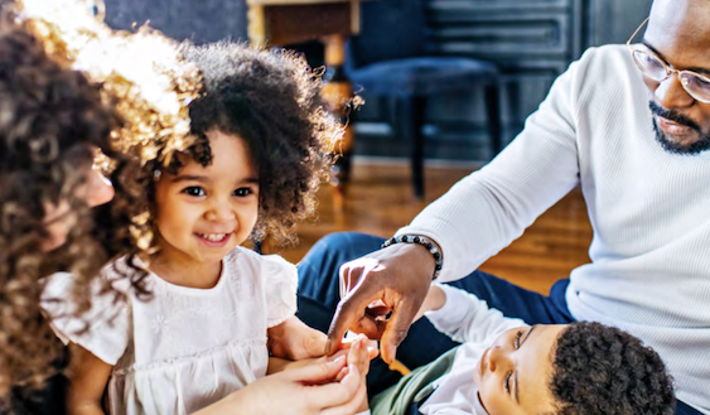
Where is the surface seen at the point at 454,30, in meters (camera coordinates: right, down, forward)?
(0.50, -0.89, 4.34)

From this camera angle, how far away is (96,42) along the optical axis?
959 millimetres

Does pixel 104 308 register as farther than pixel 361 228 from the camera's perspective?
No

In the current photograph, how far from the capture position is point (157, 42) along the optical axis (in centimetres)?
106

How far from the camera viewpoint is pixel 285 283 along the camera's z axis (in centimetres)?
123

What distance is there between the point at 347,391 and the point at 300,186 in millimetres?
294

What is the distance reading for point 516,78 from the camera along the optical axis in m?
4.31

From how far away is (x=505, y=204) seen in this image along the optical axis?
162 centimetres

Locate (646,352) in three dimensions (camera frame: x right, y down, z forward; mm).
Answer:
(459, 229, 1349)

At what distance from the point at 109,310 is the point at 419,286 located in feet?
1.62

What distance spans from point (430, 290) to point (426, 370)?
0.16 meters

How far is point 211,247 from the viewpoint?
3.55 feet

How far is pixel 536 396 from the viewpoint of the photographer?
4.45ft

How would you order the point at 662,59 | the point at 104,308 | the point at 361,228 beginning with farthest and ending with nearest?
1. the point at 361,228
2. the point at 662,59
3. the point at 104,308

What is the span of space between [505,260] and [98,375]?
228cm

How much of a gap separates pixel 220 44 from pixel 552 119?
0.73m

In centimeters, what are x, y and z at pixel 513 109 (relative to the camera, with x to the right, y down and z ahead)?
(81, -50, 436)

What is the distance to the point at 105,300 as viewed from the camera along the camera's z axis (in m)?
1.05

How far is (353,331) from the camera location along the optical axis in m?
1.30

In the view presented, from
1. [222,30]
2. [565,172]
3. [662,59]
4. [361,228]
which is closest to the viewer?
[662,59]

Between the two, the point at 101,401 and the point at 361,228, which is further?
the point at 361,228

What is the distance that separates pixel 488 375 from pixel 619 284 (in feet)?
1.04

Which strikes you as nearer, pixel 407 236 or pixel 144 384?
pixel 144 384
